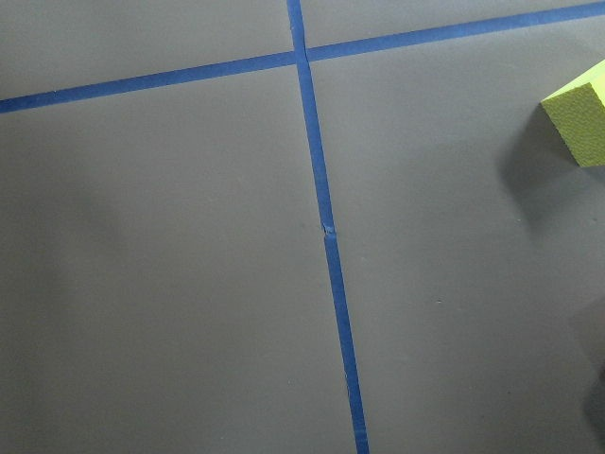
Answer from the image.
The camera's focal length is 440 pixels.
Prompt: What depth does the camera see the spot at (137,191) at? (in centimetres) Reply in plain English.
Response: Looking through the camera, the spot at (137,191) is about 33.8 centimetres away.

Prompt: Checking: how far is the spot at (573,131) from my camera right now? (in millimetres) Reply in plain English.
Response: From where the picture was taken, the spot at (573,131) is about 317 millimetres away.

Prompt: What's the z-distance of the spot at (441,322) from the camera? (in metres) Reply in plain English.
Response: Looking through the camera, the spot at (441,322) is about 0.347 metres away.

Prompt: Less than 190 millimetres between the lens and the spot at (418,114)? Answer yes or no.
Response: No

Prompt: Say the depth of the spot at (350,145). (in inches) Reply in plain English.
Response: The distance from the camera to the spot at (350,145) is 13.2 inches.

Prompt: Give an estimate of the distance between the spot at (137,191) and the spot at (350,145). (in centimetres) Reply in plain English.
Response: The spot at (137,191) and the spot at (350,145) sit about 16.7 centimetres from each other.

